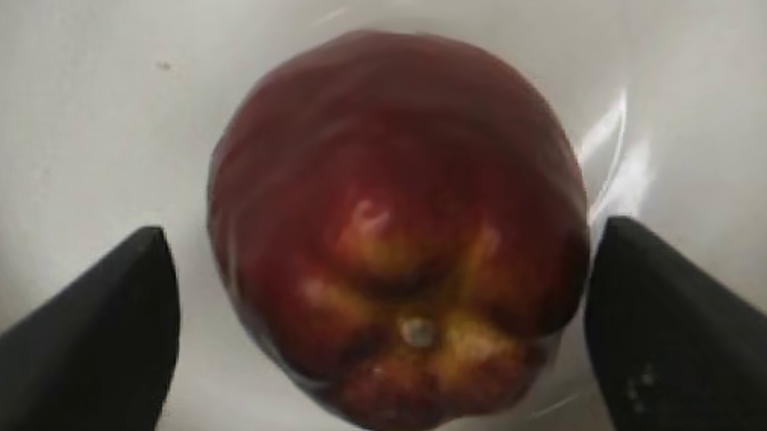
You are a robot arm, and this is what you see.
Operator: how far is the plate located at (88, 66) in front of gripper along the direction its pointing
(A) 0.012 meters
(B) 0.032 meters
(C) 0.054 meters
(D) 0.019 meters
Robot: (C)
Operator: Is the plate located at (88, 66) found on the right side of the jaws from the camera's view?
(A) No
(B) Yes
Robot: (A)
